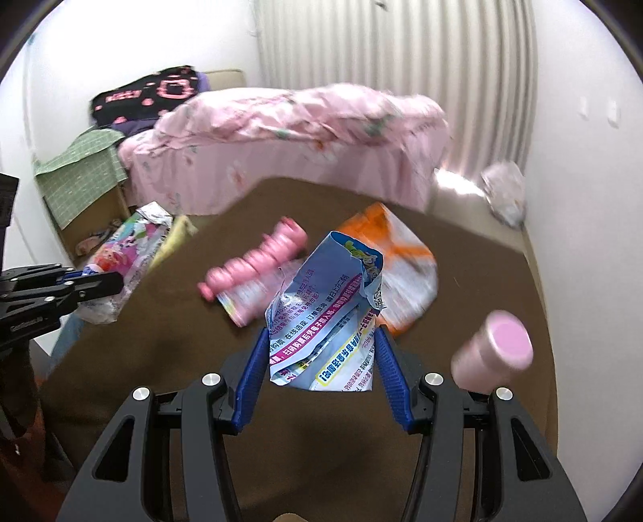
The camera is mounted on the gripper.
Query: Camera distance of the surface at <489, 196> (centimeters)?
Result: 143.5
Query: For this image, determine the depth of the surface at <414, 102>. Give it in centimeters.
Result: 68.0
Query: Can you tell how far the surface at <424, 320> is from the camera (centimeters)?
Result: 24.3
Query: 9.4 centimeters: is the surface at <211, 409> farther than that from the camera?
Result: Nope.
